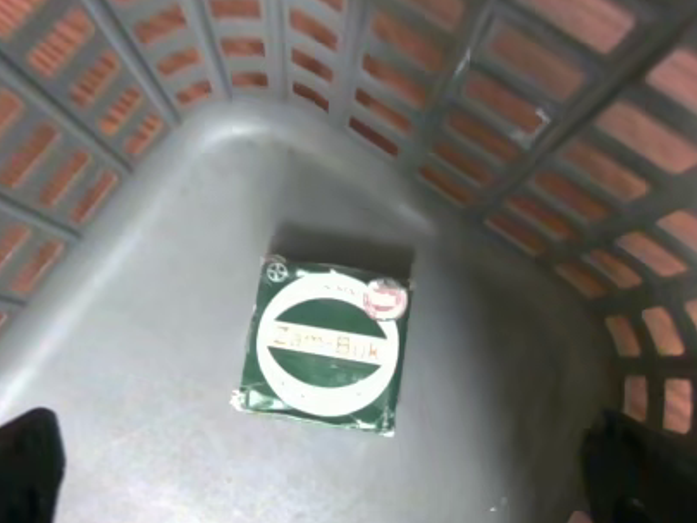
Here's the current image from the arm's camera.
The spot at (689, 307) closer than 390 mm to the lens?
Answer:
yes
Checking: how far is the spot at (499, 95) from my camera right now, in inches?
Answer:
Roughly 6.5 in.
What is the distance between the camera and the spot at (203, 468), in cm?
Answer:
That's 23.5 cm.
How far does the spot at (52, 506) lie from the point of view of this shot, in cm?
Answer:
9.5 cm or so.
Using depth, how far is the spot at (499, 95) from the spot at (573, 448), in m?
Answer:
About 0.159 m, straight-line.
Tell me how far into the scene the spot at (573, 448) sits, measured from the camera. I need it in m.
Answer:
Roughly 0.245 m from the viewpoint.
